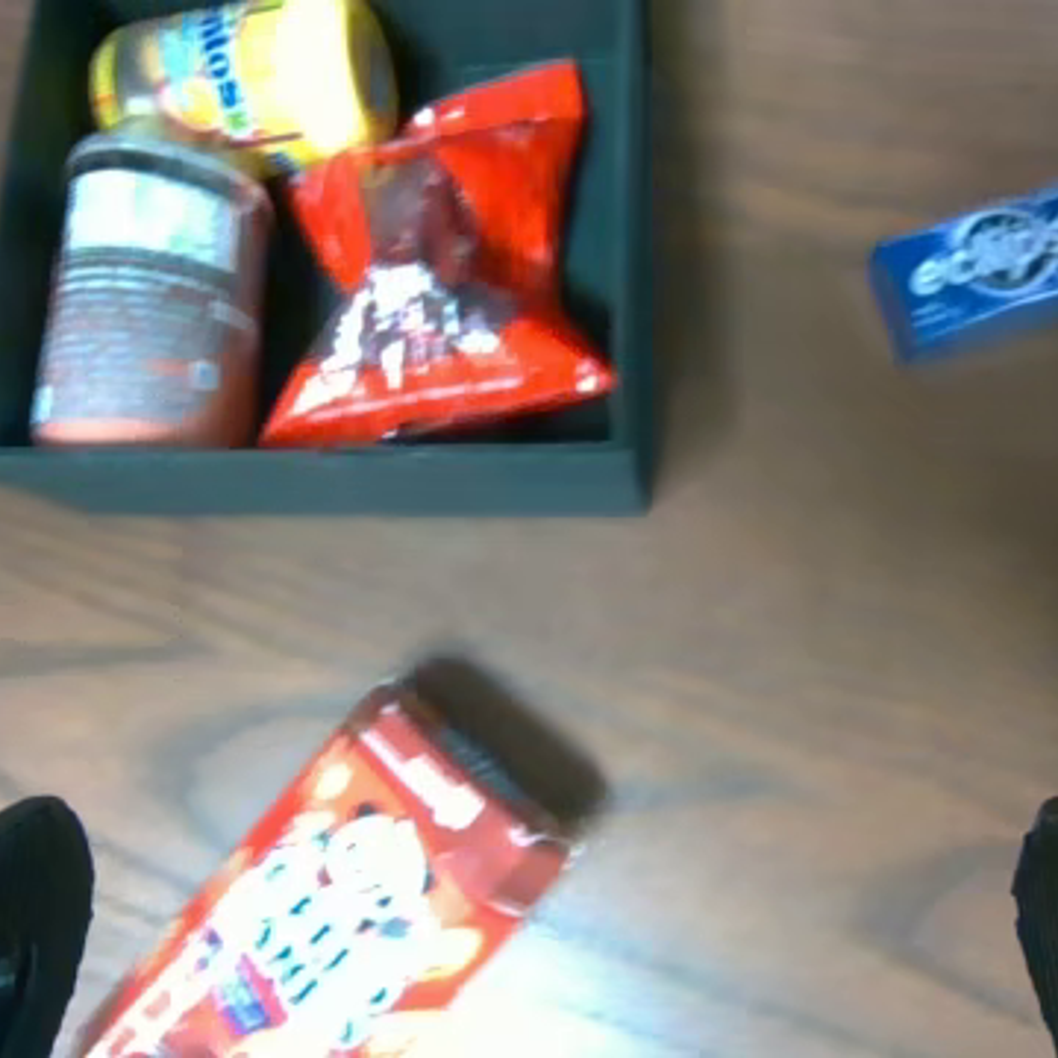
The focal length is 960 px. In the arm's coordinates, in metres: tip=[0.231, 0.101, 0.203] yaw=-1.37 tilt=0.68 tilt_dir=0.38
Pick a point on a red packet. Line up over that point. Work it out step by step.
Red packet: pixel (392, 868)
Spot straight below the gripper: (651, 797)
Error right in the picture ≈ -0.069 m
Error up in the picture ≈ -0.019 m
Picture right, in the arm's axes = (cos(yaw), sin(yaw)) = (cos(-1.37), sin(-1.37)) = (0.199, -0.980)
Picture up, in the arm's axes = (-sin(yaw), cos(yaw)) = (0.980, 0.199)
Move = error right × picture right + error up × picture up = -0.069 × (0.199, -0.980) + (-0.019) × (0.980, 0.199) = (-0.032, 0.064) m
Goal = tip + move = (0.231, 0.101) + (-0.032, 0.064) = (0.199, 0.165) m
Distance to move = √((-0.032)² + 0.064²) = 0.072 m
Lined up before moving (within 0.02 m)? 0.072 ≥ 0.02, so no
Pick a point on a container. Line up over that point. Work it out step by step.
Container: pixel (562, 465)
Spot straight below the gripper: (651, 797)
Error right in the picture ≈ -0.018 m
Error up in the picture ≈ 0.087 m
Picture right, in the arm's axes = (cos(yaw), sin(yaw)) = (cos(-1.37), sin(-1.37)) = (0.199, -0.980)
Picture up, in the arm's axes = (-sin(yaw), cos(yaw)) = (0.980, 0.199)
Move = error right × picture right + error up × picture up = -0.018 × (0.199, -0.980) + 0.087 × (0.980, 0.199) = (0.082, 0.035) m
Goal = tip + move = (0.231, 0.101) + (0.082, 0.035) = (0.313, 0.136) m
Distance to move = √(0.082² + 0.035²) = 0.089 m
Lined up before moving (within 0.02 m)? 0.089 ≥ 0.02, so no
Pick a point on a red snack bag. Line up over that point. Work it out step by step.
Red snack bag: pixel (430, 210)
Spot straight below the gripper: (651, 797)
Error right in the picture ≈ -0.062 m
Error up in the picture ≈ 0.176 m
Picture right, in the arm's axes = (cos(yaw), sin(yaw)) = (cos(-1.37), sin(-1.37)) = (0.199, -0.980)
Picture up, in the arm's axes = (-sin(yaw), cos(yaw)) = (0.980, 0.199)
Move = error right × picture right + error up × picture up = -0.062 × (0.199, -0.980) + 0.176 × (0.980, 0.199) = (0.160, 0.096) m
Goal = tip + move = (0.231, 0.101) + (0.160, 0.096) = (0.391, 0.197) m
Distance to move = √(0.160² + 0.096²) = 0.187 m
Lined up before moving (within 0.02 m)? 0.187 ≥ 0.02, so no
